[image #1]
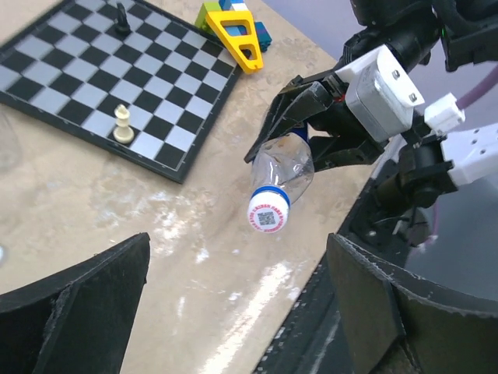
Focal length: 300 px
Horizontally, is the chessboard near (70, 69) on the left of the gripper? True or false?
true
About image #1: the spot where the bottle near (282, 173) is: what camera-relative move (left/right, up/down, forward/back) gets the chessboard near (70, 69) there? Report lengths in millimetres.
right: 297 millimeters, down: 165 millimeters, back: 199 millimeters
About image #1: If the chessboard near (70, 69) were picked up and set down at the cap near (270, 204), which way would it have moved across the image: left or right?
right
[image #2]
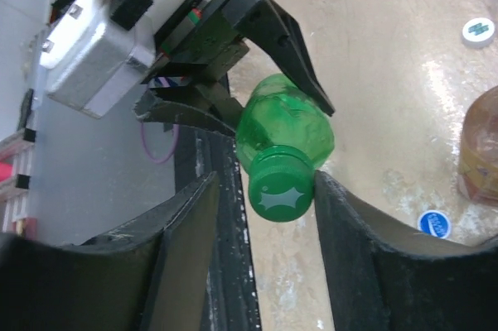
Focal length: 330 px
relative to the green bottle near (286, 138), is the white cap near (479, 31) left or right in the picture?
right
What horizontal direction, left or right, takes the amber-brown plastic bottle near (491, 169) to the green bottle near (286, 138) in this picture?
left
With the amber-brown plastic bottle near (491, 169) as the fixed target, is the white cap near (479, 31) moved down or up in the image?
down
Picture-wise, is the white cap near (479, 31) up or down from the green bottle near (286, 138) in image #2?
up
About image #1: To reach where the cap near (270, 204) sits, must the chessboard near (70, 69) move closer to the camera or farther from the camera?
closer
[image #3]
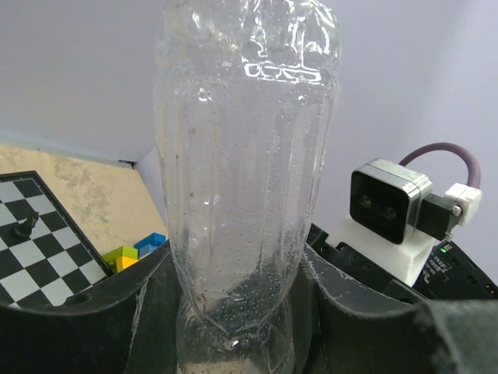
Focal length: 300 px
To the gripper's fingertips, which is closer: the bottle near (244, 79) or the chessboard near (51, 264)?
the bottle
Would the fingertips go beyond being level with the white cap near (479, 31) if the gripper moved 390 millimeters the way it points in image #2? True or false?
true
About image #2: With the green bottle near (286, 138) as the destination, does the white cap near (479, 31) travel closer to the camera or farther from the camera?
closer
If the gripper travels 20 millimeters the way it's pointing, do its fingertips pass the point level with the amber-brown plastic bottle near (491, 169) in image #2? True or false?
false
